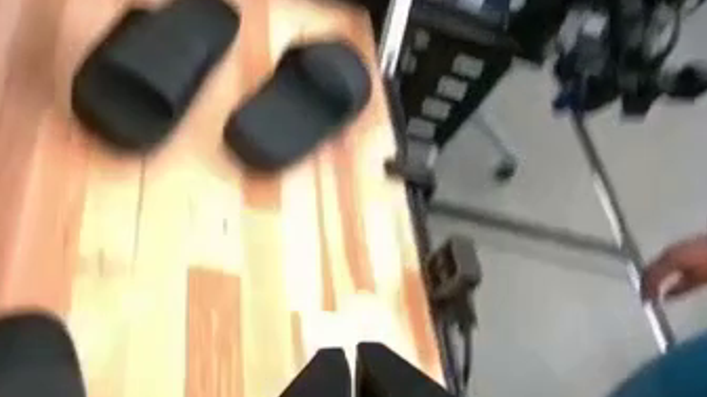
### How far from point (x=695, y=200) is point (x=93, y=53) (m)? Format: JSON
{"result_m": 3.032}

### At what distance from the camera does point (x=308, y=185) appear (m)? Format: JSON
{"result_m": 0.684}

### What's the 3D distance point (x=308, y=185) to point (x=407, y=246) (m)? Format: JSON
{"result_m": 0.117}

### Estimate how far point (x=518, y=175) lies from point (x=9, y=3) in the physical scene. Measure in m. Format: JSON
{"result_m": 2.194}

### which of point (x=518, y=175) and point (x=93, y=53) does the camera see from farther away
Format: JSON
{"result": "point (x=518, y=175)"}

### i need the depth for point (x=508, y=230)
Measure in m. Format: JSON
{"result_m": 2.415}

